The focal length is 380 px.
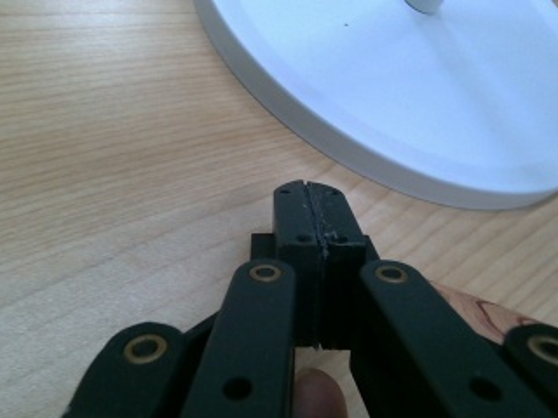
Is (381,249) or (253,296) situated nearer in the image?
(253,296)

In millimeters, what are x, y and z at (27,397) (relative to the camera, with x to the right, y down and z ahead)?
(-52, 39, 76)

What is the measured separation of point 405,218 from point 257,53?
0.248 feet

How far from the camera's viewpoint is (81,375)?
81 mm

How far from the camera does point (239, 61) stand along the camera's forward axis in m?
0.131

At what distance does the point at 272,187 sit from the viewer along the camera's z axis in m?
0.119

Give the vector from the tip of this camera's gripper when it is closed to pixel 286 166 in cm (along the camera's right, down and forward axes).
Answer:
(-0.4, -1.6, 1.3)

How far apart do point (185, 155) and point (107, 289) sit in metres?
0.045

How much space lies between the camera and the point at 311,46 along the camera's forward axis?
5.57 inches

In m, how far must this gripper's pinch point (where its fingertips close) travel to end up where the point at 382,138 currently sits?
0.042

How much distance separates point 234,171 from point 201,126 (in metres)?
0.019

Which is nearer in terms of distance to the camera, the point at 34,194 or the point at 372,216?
the point at 34,194

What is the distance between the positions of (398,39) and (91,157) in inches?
5.19

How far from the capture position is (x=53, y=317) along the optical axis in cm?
8.4

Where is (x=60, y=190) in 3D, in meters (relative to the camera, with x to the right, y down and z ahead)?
(-0.058, -0.005, 0.098)

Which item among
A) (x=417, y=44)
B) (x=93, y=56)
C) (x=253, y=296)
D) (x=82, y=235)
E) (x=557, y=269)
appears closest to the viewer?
(x=253, y=296)

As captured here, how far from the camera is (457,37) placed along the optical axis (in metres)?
0.178

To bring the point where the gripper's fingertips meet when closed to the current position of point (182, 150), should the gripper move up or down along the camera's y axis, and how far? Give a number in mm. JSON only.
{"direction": "up", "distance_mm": 20}

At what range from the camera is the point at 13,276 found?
85 millimetres

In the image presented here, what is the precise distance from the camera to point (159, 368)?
0.172 feet

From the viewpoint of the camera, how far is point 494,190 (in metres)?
0.133

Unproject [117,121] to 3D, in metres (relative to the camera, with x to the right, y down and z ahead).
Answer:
(-0.049, -0.027, 0.112)

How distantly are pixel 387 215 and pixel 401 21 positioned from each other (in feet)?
0.316

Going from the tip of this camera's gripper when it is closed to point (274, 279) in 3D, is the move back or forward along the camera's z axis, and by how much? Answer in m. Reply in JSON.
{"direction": "back", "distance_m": 0.043}

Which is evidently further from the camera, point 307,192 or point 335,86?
point 335,86

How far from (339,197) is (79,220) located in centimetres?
6.7

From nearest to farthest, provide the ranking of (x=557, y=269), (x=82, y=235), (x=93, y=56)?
(x=82, y=235) < (x=93, y=56) < (x=557, y=269)
